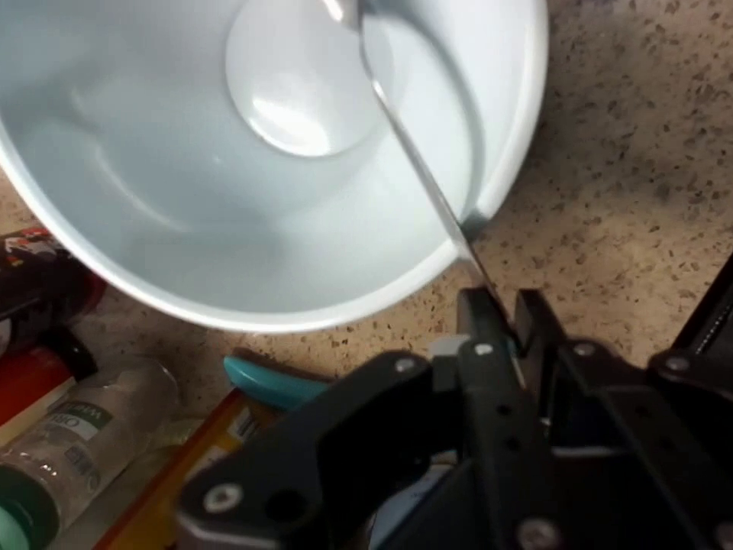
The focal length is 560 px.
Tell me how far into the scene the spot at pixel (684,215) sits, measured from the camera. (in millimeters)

237 millimeters

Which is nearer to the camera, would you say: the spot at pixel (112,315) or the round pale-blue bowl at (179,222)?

the round pale-blue bowl at (179,222)

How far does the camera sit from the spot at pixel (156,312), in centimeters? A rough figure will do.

30 centimeters

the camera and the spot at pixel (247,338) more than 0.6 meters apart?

no

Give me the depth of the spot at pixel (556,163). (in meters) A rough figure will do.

0.24 meters

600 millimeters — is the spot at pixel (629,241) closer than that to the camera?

yes

